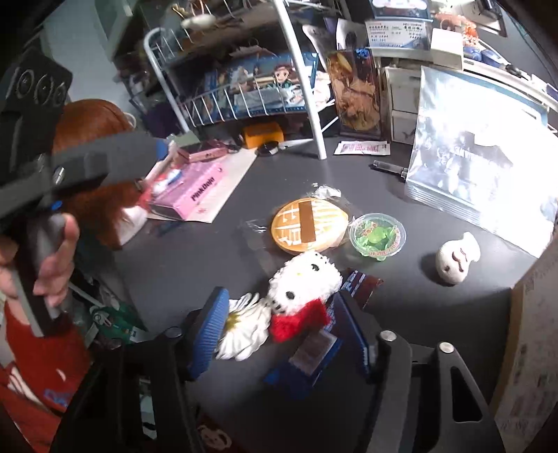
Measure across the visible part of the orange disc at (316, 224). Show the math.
Actual size ≈ 7.4 cm
Endpoints: (271, 229), (347, 221)
Size in pixels = √((347 - 271)² + (229 - 221)²) = 76 px
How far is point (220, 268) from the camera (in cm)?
21.8
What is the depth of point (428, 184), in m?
0.18
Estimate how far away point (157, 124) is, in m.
0.49
